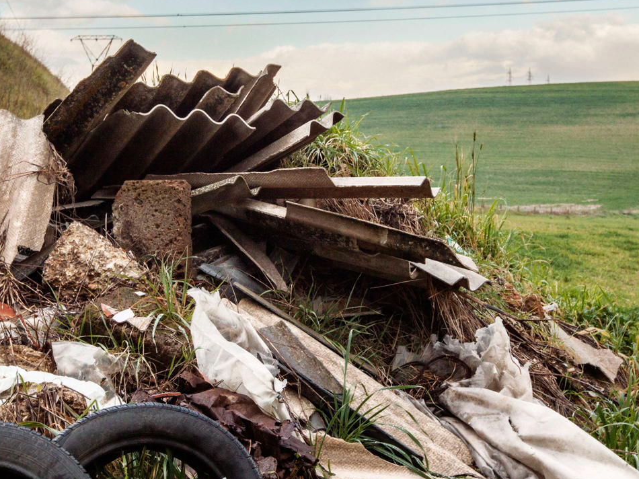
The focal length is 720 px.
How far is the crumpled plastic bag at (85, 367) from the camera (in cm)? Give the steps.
Edges: (51, 344), (119, 370)
True span: about 35.8 cm
Span in pixels = sqrt((119 - 51)^2 + (370 - 344)^2) = 73 px
Distance = focal length * true span / span in pixels = 720 * 35.8 / 73 = 353.1 cm
